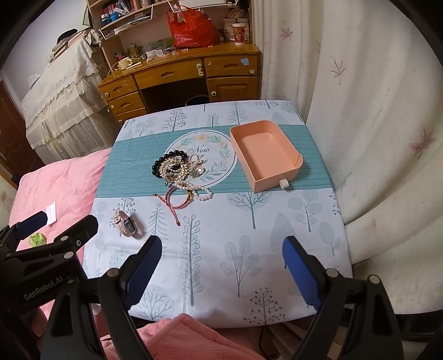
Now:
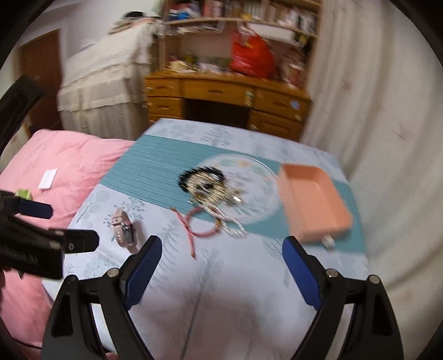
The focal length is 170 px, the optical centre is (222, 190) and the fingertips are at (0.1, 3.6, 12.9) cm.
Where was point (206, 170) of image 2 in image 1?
[170, 155]
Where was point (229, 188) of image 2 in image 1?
[192, 162]
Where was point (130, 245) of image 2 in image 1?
[133, 233]
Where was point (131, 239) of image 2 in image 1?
[133, 229]
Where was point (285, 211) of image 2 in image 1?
[242, 167]
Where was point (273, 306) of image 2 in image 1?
[248, 246]
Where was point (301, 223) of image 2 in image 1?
[255, 175]
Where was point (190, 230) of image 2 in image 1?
[171, 206]
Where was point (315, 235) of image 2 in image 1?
[272, 181]
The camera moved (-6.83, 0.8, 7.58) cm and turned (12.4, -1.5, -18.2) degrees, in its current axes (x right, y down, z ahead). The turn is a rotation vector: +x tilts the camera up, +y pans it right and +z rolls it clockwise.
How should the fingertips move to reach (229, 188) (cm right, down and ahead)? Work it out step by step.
Match in image 1: (192, 162)
Lens distortion: small
Corrected for the turn = (192, 162) rotated by (-12.4, 1.5, 18.2) degrees = (201, 191)
Disparity in x = 201 - 229 = -28 px
Pixels from centre = 201 - 222 = -21 px
Depth = (focal length * move right - pixels from centre * move ahead) / disparity = (170 * (-6.83) - (-21) * 7.58) / (-28) = (-1161.1 - (-159.18)) / (-28) = -1001.92 / (-28) = 35.8 cm
Right of the camera = (x - centre x) * depth / focal length = (229 - 222) * 35.8 / 170 = 1.5 cm
Down from the camera = (y - centre y) * depth / focal length = (188 - 190) * 35.8 / 170 = -0.4 cm
Offset = (right, down, depth) - fingertips = (1.5, -0.4, 35.8) - (0.1, 3.6, 12.9) = (1.4, -4.0, 22.9) cm
Would closing now pinch that exact spot? no
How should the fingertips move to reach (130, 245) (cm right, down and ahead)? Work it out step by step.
Match in image 1: (133, 233)
Lens distortion: too large to triangulate
Depth ≈ 24.4 cm
Right of the camera ≈ -15.4 cm
Down from the camera ≈ 9.1 cm
Offset = (right, down, depth) - fingertips = (-15.4, 9.1, 24.4) - (0.1, 3.6, 12.9) = (-15.5, 5.5, 11.5) cm
Would closing now pinch that exact spot? no
